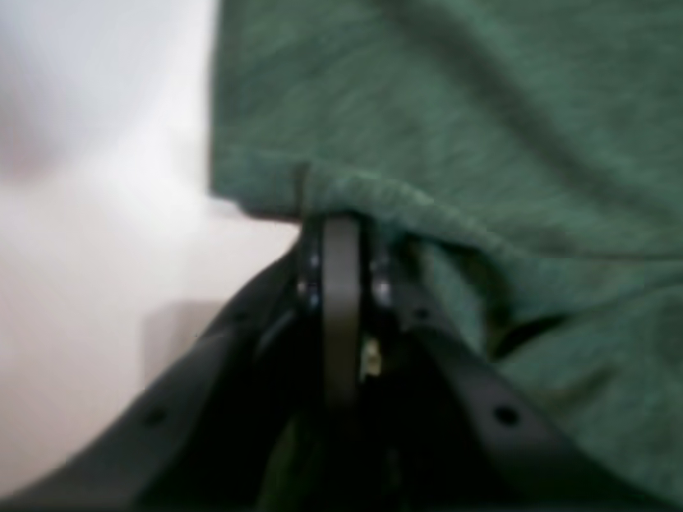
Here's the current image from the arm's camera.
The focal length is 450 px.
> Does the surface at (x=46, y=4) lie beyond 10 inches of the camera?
nope
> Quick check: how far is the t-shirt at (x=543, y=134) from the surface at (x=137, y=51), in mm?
124 millimetres
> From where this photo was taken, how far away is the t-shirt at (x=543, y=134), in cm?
13.1 centimetres
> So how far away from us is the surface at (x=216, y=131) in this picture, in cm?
13.0 centimetres
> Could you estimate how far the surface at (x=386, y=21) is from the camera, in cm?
13.2 centimetres
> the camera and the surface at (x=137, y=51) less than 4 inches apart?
nope
